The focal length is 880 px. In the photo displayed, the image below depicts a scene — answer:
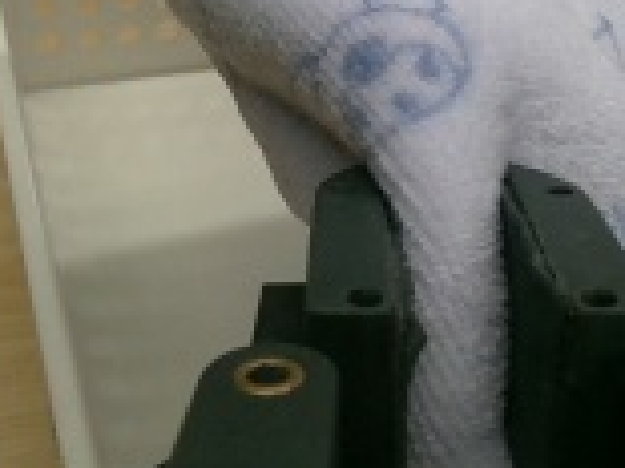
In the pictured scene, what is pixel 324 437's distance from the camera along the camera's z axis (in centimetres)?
6.5

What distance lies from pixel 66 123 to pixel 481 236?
0.840 ft

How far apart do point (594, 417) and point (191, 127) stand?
0.273 metres

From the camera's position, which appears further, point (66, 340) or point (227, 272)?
point (227, 272)

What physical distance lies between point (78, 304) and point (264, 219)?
70 mm

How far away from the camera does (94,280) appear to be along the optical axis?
0.288 meters

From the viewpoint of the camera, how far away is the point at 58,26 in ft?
1.058

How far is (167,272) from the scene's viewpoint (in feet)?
0.963

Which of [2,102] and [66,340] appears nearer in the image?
[66,340]

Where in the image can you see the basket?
(26, 50)

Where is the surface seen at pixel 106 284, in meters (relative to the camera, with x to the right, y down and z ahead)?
(-0.066, 0.016, 0.288)

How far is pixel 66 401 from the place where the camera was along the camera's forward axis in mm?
174

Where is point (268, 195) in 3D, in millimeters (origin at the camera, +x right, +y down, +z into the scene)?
(-16, -14, 321)

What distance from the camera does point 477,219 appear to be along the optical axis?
104 millimetres

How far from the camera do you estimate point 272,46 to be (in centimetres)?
11.3

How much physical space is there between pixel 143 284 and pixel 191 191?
4.3cm

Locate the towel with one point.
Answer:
(622, 26)

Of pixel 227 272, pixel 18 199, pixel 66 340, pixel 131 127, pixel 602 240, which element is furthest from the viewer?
pixel 131 127

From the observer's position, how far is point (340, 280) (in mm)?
85
